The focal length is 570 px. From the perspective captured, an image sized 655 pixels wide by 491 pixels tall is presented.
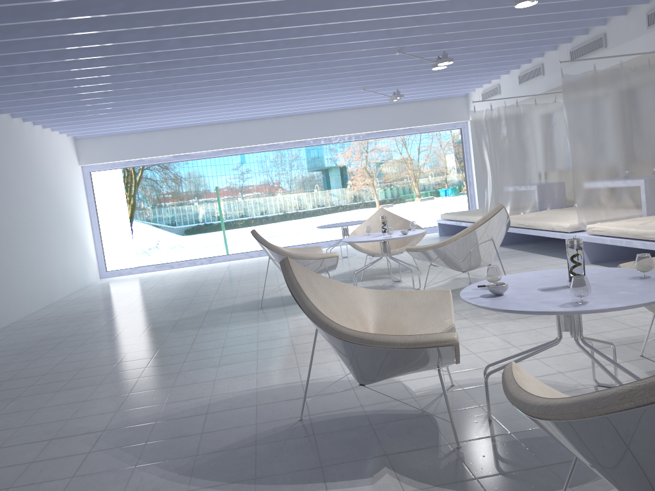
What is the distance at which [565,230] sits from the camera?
227 inches

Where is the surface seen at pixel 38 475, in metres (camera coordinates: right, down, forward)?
(-1.21, 0.97, 2.37)

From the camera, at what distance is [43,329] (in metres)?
5.78

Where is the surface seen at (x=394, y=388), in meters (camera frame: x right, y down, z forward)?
(0.34, 0.72, 2.87)

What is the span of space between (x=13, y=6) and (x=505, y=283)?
3.78 metres

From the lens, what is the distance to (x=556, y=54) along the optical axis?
7313mm

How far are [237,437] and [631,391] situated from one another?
183 cm

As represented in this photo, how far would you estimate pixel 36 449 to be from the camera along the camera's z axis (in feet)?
8.75

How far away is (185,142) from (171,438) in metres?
8.01

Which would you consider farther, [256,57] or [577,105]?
[256,57]

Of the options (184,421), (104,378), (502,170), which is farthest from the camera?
(502,170)

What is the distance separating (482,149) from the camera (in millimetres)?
7720

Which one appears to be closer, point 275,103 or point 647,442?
point 647,442

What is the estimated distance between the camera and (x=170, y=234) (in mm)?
11744

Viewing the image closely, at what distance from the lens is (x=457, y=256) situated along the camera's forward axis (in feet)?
15.3

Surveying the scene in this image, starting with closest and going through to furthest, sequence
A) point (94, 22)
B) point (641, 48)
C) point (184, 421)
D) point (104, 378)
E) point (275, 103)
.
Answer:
point (184, 421) → point (104, 378) → point (94, 22) → point (641, 48) → point (275, 103)

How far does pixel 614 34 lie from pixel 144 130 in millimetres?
7259

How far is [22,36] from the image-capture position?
4.27m

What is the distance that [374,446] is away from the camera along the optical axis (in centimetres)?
225

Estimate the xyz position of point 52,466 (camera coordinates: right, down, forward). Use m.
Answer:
(-1.19, 0.96, 2.45)

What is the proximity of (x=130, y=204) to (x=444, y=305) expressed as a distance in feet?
32.9

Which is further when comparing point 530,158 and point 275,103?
point 275,103

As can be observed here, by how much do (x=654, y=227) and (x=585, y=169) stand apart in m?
1.11
